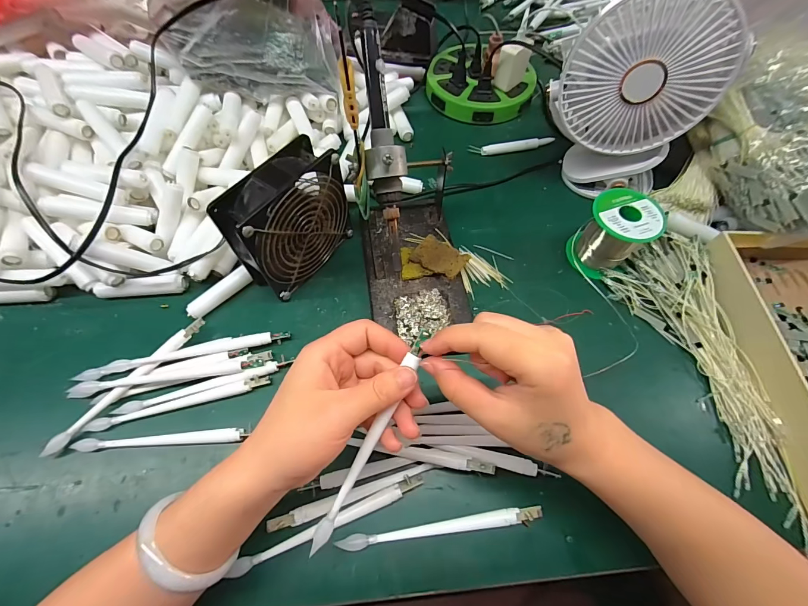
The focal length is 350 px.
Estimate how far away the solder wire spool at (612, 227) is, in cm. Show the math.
Edges: (569, 259), (655, 201)
Physical size: about 11.1 cm
Size in the image = sqrt((655 - 569)^2 + (259 - 201)^2) = 104 px
Depth = focal length * physical size / size in the image = 350 * 11.1 / 104 = 37.4 cm
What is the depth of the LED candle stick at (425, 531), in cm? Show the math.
Edges: (334, 545), (541, 512)
Physical size: about 16.6 cm
Size in the image = sqrt((541 - 334)^2 + (545 - 512)^2) = 210 px
Depth = focal length * physical size / size in the image = 350 * 16.6 / 210 = 27.7 cm
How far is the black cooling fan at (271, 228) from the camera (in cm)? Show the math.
Edges: (225, 239), (338, 153)
Physical size: about 14.4 cm
Size in the image = sqrt((338 - 225)^2 + (239 - 153)^2) = 142 px
Depth = focal length * physical size / size in the image = 350 * 14.4 / 142 = 35.5 cm
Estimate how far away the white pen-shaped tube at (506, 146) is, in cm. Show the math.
Edges: (468, 151), (555, 140)
Physical size: about 12.1 cm
Size in the image = sqrt((555 - 468)^2 + (151 - 140)^2) = 88 px
Depth = focal length * physical size / size in the image = 350 * 12.1 / 88 = 48.1 cm
